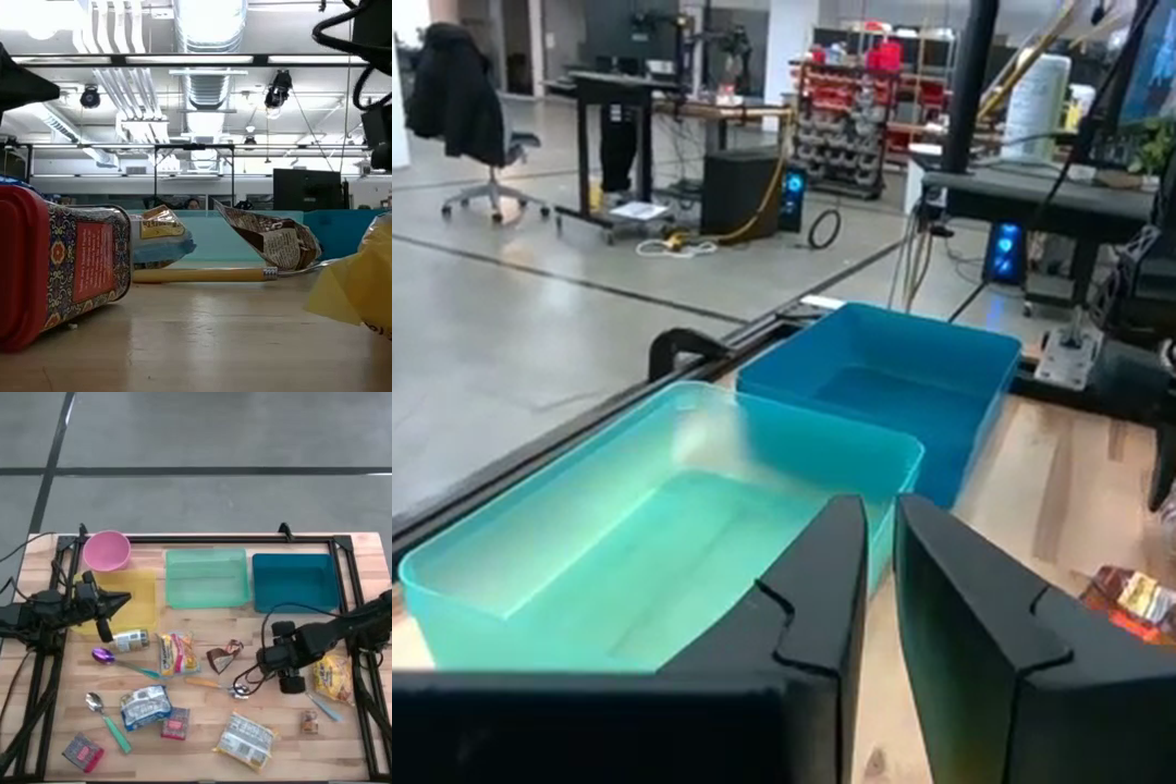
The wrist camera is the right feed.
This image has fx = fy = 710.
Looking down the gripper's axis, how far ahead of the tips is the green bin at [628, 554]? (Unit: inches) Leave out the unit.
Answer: 10.8
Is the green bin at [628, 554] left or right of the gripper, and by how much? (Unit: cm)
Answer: 12.8 to the left
